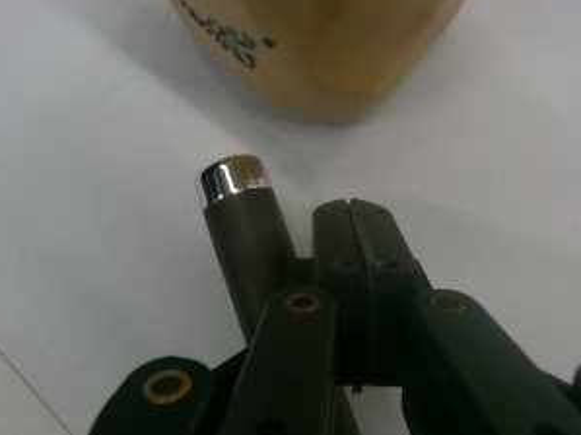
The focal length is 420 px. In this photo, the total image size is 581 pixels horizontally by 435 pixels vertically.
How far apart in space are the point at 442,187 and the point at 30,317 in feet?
0.404

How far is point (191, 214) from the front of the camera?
0.406ft

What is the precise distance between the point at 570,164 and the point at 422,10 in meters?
0.064

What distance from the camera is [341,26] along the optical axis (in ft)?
0.253

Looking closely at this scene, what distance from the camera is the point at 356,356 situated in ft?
0.244

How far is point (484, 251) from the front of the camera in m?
0.110

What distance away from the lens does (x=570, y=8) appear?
11.9 cm

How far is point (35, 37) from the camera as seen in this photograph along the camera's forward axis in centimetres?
14.3

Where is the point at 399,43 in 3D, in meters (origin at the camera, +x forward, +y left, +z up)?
(0.089, -0.023, 0.037)

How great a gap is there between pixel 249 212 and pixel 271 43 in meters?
0.037

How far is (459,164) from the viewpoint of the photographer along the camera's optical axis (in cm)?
11.6

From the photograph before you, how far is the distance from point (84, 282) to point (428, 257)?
0.320ft

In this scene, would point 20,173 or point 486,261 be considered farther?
point 20,173

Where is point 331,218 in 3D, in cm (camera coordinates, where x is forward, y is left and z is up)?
(9.2, -0.9, 0.0)

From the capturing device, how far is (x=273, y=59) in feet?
0.301

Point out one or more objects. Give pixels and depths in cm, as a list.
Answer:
- cup (327, 41): 8.2 cm

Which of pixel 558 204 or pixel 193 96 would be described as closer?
pixel 558 204
